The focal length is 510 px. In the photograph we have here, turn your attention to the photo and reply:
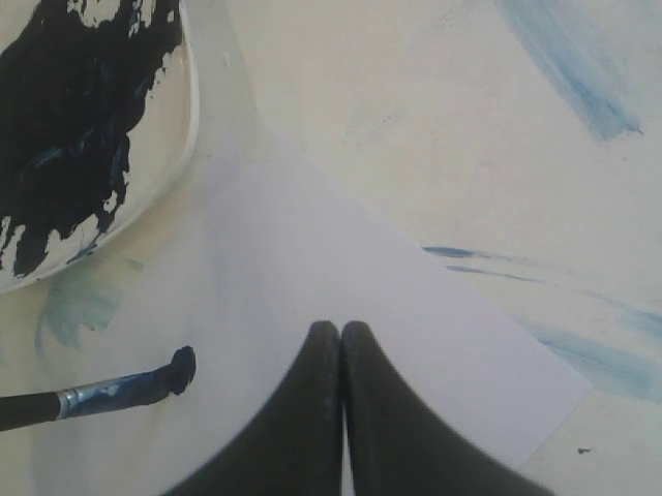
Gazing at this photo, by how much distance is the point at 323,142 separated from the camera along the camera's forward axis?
0.237 m

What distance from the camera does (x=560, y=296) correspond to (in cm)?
18.6

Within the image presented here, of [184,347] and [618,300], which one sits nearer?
[618,300]

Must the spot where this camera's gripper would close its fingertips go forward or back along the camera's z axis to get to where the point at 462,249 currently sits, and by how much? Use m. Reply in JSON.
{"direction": "forward", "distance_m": 0.083}

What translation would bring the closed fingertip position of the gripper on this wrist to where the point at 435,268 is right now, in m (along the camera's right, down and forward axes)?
(0.042, -0.016, 0.087)

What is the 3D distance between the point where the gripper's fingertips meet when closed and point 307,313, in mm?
113

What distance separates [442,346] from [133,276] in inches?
6.93

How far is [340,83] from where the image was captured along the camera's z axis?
235 millimetres

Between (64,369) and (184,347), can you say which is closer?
(184,347)

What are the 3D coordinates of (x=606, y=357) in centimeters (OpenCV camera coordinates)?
(9.6, 4.6, 17.8)

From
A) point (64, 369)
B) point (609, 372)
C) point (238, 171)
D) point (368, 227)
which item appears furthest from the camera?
point (64, 369)

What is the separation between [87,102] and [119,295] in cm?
11.8

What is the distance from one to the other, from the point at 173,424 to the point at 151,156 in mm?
142

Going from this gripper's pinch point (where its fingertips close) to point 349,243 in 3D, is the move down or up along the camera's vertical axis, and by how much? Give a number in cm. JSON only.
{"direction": "up", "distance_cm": 2.6}

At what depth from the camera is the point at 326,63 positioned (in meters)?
0.240

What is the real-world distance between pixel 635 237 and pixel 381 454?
150mm

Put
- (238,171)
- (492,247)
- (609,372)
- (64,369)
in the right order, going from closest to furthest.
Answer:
(609,372) < (492,247) < (238,171) < (64,369)

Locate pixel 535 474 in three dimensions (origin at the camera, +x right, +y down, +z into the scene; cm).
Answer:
(7.4, 9.0, 18.4)

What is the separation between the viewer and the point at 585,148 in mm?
186

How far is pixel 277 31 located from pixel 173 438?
0.213 m

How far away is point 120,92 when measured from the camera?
296 millimetres

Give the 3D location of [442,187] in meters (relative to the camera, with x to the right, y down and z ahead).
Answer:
(0.046, -0.015, 0.209)

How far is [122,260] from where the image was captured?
291 millimetres

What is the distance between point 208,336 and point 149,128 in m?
0.118

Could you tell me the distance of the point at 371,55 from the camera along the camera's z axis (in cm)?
22.9

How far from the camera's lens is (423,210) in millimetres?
212

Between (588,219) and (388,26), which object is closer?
(588,219)
